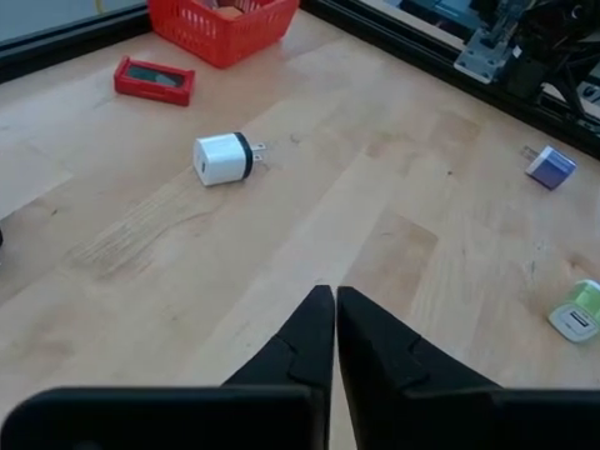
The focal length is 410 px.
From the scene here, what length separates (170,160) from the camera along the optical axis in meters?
0.30

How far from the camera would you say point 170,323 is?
219 mm

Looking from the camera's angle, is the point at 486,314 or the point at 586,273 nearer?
the point at 486,314

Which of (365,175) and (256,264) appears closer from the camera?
(256,264)

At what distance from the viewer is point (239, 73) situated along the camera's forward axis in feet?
1.33

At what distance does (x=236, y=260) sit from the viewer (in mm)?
257

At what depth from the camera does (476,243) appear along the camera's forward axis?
33.0cm

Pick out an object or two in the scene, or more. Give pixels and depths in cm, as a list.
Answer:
- white plug adapter (223, 159): 27.8 cm
- green-and-white adapter (583, 310): 27.3 cm
- small blue-and-white adapter (550, 168): 40.3 cm

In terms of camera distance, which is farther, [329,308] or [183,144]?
[183,144]

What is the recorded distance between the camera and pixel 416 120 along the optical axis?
43.6 centimetres

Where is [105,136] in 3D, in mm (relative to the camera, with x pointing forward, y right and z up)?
(298, -144, 65)

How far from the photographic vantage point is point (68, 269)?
223 millimetres

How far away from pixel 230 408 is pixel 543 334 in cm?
31.2

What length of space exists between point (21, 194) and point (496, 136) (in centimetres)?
45.8

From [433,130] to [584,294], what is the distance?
22.0 centimetres

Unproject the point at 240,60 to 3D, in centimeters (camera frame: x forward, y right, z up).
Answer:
(41.9, -6.1, 17.0)

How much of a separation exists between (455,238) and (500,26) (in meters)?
0.43

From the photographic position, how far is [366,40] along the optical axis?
0.54m
